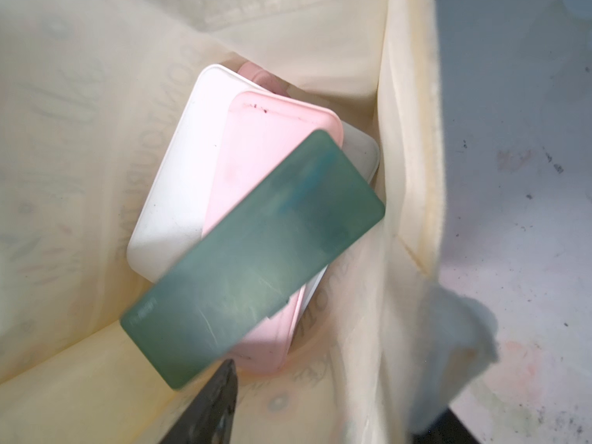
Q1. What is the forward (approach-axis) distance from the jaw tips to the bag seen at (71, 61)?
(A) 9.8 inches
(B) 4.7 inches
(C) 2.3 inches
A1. B

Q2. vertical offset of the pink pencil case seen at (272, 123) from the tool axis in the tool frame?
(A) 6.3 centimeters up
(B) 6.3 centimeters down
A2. A

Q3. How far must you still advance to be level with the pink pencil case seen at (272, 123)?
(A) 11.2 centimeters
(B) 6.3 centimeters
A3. A

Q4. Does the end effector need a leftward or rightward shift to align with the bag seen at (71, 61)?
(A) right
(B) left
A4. B

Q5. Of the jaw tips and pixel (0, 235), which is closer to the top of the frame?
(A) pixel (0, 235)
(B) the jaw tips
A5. A

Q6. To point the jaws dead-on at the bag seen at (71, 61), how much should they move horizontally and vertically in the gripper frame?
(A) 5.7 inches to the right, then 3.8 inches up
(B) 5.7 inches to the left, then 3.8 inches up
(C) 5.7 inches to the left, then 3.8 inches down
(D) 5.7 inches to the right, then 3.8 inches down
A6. B

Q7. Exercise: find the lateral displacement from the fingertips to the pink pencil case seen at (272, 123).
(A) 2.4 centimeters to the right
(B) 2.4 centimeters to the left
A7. B

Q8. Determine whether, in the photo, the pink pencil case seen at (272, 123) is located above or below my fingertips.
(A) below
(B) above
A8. B

